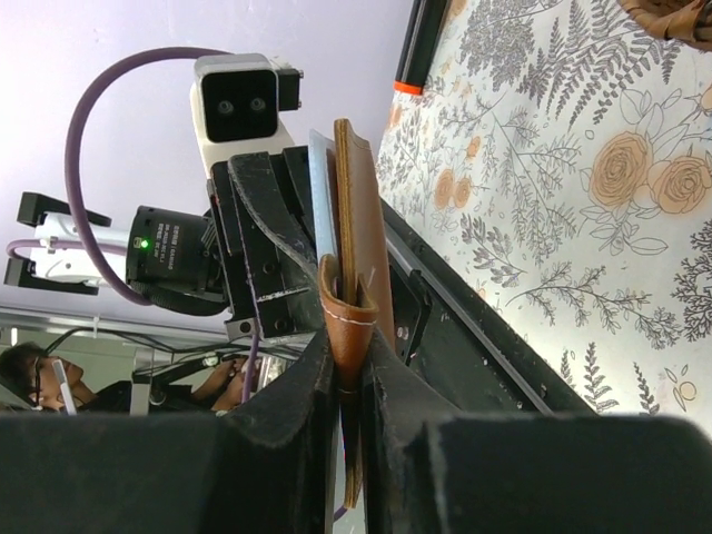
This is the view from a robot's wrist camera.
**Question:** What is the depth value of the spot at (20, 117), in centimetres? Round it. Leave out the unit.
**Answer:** 67

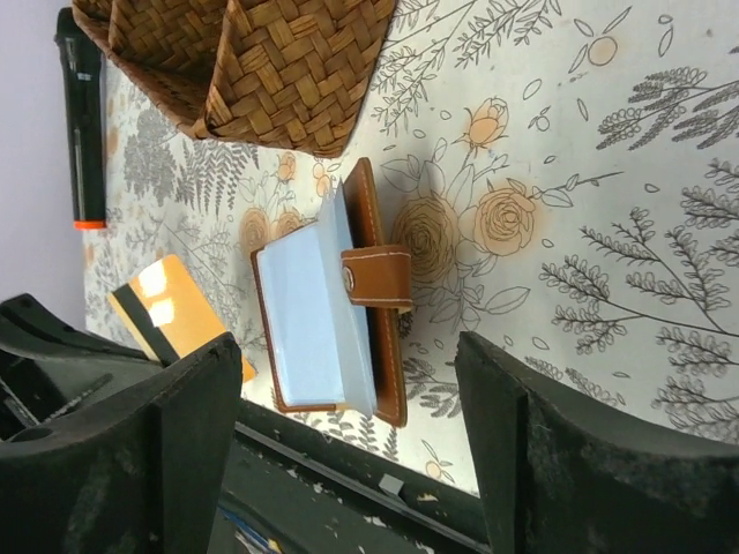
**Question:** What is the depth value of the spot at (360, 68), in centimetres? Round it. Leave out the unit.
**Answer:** 23

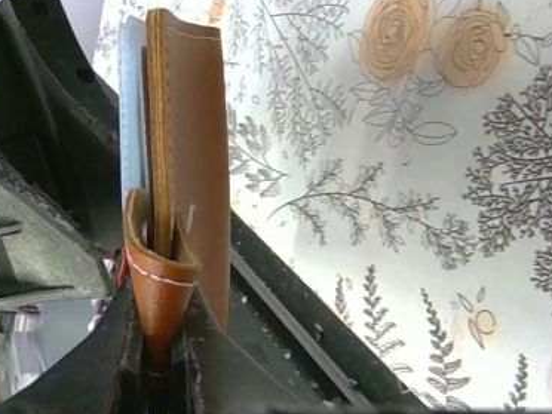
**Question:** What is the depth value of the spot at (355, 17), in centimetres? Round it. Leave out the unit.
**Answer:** 28

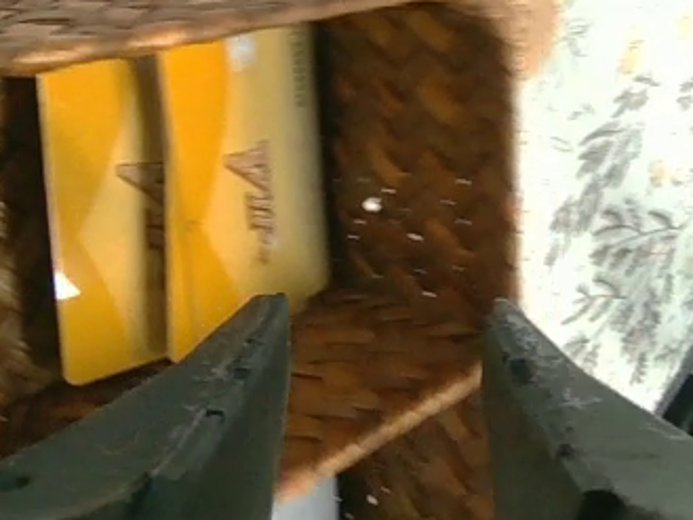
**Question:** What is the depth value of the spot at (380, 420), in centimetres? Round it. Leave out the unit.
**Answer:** 20

